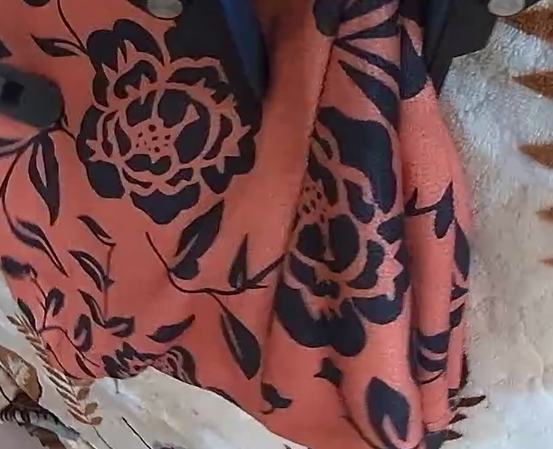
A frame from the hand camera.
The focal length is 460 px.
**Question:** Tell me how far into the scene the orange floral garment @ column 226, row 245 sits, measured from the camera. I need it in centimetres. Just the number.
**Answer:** 13.9

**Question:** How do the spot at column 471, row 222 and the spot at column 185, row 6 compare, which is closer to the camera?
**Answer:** spot at column 185, row 6

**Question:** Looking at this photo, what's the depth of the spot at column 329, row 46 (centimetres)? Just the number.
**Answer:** 9.3

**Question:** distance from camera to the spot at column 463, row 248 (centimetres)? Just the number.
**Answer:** 11.7

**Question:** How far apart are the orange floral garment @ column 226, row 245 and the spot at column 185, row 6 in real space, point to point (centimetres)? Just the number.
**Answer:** 7.6

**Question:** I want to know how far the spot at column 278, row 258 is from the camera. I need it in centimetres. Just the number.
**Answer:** 12.8

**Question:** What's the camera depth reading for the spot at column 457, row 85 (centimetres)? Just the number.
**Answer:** 11.4

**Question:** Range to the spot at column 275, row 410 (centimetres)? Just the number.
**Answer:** 15.5

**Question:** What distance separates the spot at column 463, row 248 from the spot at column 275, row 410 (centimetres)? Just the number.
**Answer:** 8.7

